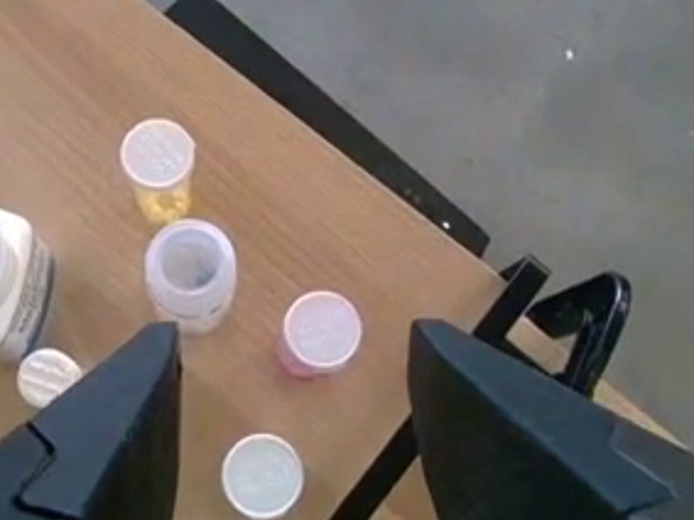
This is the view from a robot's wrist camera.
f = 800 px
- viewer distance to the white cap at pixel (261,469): 0.273 metres
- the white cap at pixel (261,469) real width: 0.028 metres
